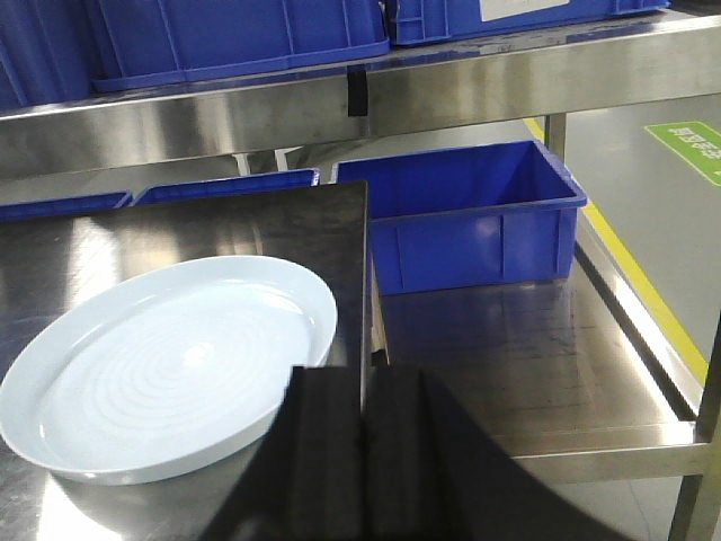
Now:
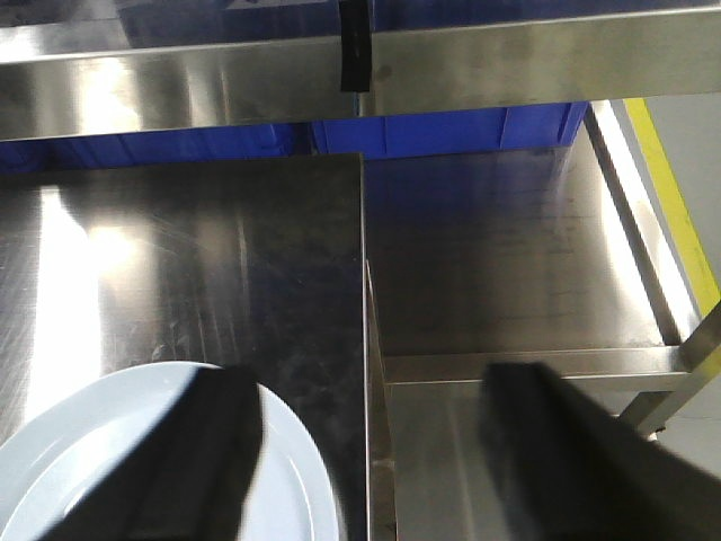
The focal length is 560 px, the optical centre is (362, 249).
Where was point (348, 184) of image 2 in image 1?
[355, 192]
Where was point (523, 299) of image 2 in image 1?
[537, 393]
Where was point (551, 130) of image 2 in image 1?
[546, 261]
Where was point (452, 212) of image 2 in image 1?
[464, 329]
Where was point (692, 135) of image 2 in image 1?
[696, 295]
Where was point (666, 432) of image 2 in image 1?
out of view
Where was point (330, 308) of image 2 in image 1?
[338, 244]
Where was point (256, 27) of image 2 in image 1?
[291, 77]
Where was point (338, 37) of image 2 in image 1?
[344, 76]
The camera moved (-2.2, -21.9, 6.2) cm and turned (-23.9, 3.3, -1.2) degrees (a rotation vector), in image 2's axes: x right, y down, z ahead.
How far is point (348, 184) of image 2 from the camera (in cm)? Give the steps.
Same point in image 1: (355, 192)
Lens distortion: small
Without the rotation = (355, 192) rotated by (23.9, -3.3, 1.2) degrees = (323, -72)
Disparity in y = -72 - 184 = -256 px
Pixels from centre = -72 - 249 = -321 px
Depth = (focal length * move down - pixels from centre * move ahead) / disparity = (560 * (-21.9) - (-321) * 6.2) / (-256) = (-12264 - (-1990.2)) / (-256) = -10273.8 / (-256) = 40.1 cm
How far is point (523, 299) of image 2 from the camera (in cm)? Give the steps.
Same point in image 1: (537, 393)
Lens distortion: small
Without the rotation = (537, 393) rotated by (23.9, -3.3, 1.2) degrees = (498, 158)
Disparity in y = 158 - 299 = -141 px
Pixels from centre = 158 - 249 = -91 px
Depth = (focal length * move down - pixels from centre * move ahead) / disparity = (560 * (-21.9) - (-91) * 6.2) / (-141) = (-12264 - (-564.2)) / (-141) = -11699.8 / (-141) = 83.0 cm
